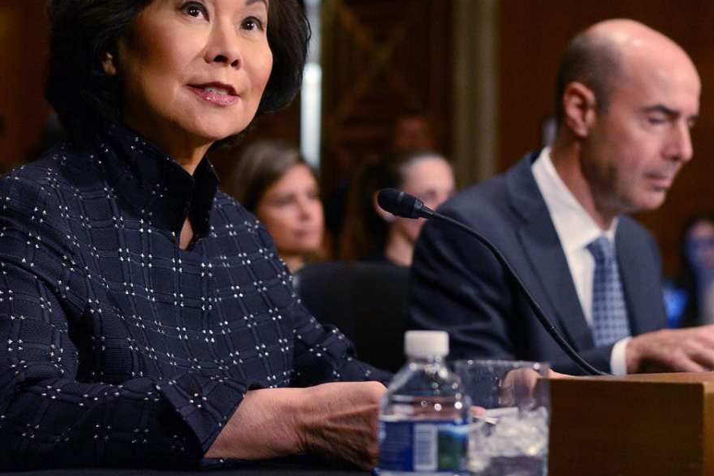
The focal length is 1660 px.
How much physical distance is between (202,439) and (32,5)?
25.3 ft

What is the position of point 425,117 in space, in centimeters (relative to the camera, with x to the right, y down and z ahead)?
(32, -57, 777)

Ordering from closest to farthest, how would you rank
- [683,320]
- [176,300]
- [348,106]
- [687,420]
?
1. [687,420]
2. [176,300]
3. [683,320]
4. [348,106]

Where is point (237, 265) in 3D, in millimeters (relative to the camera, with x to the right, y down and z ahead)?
(-144, 33, 2001)

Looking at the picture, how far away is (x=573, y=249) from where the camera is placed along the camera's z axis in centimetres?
292

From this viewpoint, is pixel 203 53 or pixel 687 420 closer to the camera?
pixel 687 420

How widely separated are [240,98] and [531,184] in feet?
3.58

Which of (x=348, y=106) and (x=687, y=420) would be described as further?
(x=348, y=106)

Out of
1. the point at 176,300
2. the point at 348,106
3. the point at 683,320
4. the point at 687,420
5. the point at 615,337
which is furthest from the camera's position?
the point at 348,106

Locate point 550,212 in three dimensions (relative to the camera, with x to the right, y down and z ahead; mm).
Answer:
(333, -45, 2884)

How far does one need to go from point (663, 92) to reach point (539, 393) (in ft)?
5.89

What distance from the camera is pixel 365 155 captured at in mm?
7968

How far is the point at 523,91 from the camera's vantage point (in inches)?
294

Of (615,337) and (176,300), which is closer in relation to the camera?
(176,300)

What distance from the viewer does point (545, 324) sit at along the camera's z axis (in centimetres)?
169

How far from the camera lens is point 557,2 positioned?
737 cm

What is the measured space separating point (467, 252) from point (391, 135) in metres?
5.09

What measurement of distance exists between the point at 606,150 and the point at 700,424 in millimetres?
1659

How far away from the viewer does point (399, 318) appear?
301 centimetres

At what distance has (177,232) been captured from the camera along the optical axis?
193cm

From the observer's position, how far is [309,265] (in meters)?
3.04

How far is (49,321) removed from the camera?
1641 mm

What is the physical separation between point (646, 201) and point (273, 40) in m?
1.08
